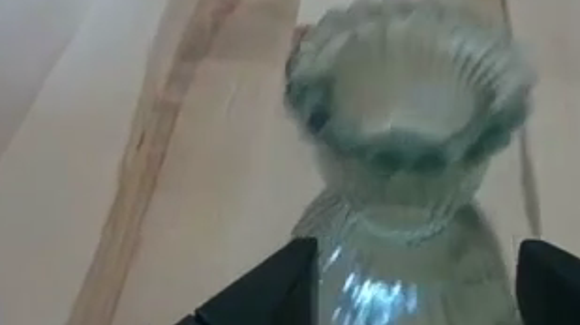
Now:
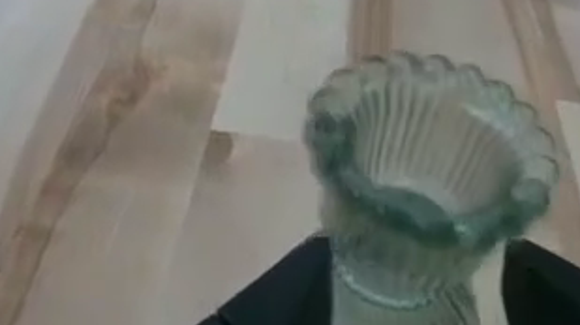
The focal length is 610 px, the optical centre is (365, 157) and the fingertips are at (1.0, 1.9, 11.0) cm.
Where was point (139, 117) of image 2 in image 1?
[237, 20]
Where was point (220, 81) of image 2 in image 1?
out of view
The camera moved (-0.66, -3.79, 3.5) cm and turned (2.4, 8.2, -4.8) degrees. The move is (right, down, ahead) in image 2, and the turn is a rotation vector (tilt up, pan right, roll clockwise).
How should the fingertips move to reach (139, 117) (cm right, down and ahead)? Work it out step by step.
In image 1: (237, 20)
Lens distortion: small
With the camera's turn undone = (237, 20) rotated by (-2.4, -8.2, 4.8) degrees = (156, 27)
Parallax in y = 27 − 117 = -90 px
Pixels from centre = 27 − 157 = -130 px
Depth = (focal length × move down − pixels from centre × move ahead) ÷ parallax = (610 × (-3.79) − (-130) × 3.5) ÷ (-90) = (-2311.9 − (-455)) ÷ (-90) = -1856.9 ÷ (-90) = 20.6 cm
Right of the camera = (x − centre x) × depth ÷ focal length = (139 − 365) × 20.6 ÷ 610 = -7.6 cm
Down from the camera = (y − centre y) × depth ÷ focal length = (117 − 157) × 20.6 ÷ 610 = -1.4 cm
From the fingertips = (right, down, depth) − fingertips = (-7.6, -1.4, 20.6) − (1.0, 1.9, 11.0) = (-8.6, -3.3, 9.6) cm
Would closing now pinch that exact spot? no
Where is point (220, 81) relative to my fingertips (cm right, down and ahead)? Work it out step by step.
In image 1: out of view, so can't triangulate
Depth ≈ 23.0 cm
Right of the camera = (x − centre x) × depth ÷ focal length = (220 − 365) × 23.0 ÷ 610 = -5.5 cm
Down from the camera = (y − centre y) × depth ÷ focal length = (81 − 157) × 23.0 ÷ 610 = -2.9 cm
From the fingertips = (right, down, depth) − fingertips = (-5.5, -2.9, 23.0) − (1.0, 1.9, 11.0) = (-6.5, -4.8, 12.0) cm
Would closing now pinch that exact spot? no
